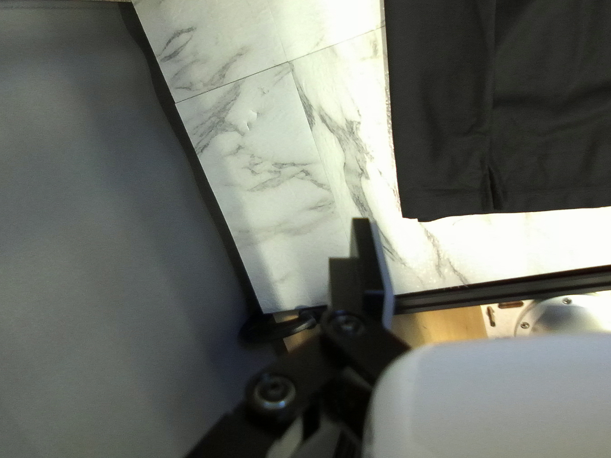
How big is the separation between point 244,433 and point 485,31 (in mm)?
454

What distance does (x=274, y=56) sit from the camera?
515mm

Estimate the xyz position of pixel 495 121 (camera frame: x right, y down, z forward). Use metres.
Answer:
(0.192, -0.109, 0.470)

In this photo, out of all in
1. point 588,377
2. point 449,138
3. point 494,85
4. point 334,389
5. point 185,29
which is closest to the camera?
point 588,377

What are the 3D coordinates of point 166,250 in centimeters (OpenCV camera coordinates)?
(-16.5, 2.6, 55.6)

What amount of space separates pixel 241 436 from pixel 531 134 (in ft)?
1.533

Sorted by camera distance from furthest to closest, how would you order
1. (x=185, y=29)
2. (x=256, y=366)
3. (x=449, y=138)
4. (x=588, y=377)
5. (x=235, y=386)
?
(x=256, y=366) > (x=235, y=386) > (x=185, y=29) > (x=449, y=138) > (x=588, y=377)

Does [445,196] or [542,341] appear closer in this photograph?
[542,341]

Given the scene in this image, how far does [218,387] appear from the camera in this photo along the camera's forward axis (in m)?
0.597

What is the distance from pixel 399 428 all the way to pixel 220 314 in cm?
58.0

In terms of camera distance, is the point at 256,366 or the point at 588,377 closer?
the point at 588,377

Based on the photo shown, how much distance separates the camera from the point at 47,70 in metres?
0.457

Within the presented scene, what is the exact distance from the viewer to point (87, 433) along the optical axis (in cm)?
42.0

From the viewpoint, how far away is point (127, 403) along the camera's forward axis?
46.6 centimetres

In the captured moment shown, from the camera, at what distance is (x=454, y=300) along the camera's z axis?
55.9 centimetres

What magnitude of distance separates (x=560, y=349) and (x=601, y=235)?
491 mm

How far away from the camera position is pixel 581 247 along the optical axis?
50.0 cm

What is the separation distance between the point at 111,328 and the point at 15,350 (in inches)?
3.79

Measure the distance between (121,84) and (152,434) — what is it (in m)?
0.390

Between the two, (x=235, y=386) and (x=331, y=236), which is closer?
(x=331, y=236)

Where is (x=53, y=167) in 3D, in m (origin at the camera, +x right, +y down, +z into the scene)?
(-0.236, -0.058, 0.443)

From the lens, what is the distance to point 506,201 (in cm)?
49.9

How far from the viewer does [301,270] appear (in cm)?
61.9
